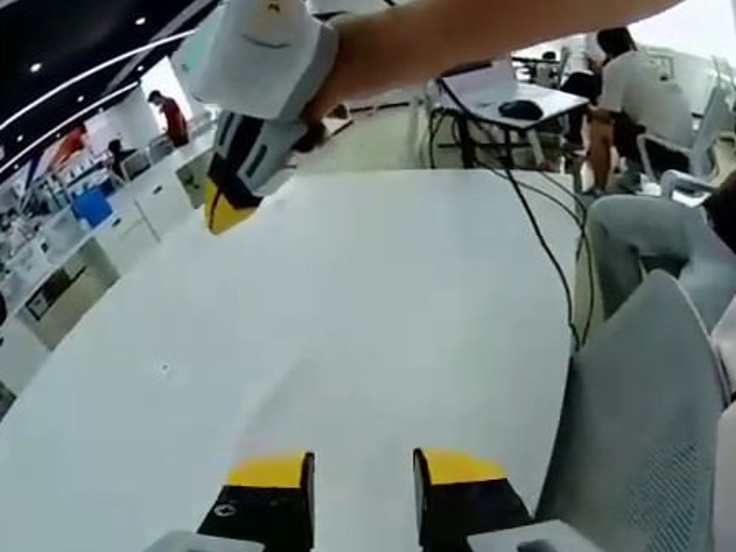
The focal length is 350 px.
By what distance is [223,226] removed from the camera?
260 millimetres

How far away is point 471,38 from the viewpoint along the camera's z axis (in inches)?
6.78

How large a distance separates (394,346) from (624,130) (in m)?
1.699

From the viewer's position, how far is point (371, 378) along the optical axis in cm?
42.2

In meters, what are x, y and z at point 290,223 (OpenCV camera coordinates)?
(-0.186, -0.128, 0.821)

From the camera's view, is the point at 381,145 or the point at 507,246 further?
the point at 381,145

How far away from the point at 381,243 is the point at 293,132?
0.457 metres

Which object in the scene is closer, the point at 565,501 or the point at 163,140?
the point at 565,501

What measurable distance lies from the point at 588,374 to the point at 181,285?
0.805 metres

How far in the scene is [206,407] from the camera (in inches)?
17.46

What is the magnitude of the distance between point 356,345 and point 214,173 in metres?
0.305

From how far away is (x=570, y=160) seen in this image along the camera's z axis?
208.3cm

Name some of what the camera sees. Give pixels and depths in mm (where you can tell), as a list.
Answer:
- white table (316, 338): 500 mm
- grey mesh chair (646, 437)
- black cable (547, 247)

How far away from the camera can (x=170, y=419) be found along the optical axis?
43.8 centimetres

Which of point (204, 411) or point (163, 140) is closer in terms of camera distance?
point (204, 411)

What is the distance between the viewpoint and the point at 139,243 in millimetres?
2044

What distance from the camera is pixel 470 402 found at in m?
0.359

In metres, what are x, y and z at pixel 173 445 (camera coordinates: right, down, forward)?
(-0.277, 0.240, 0.399)
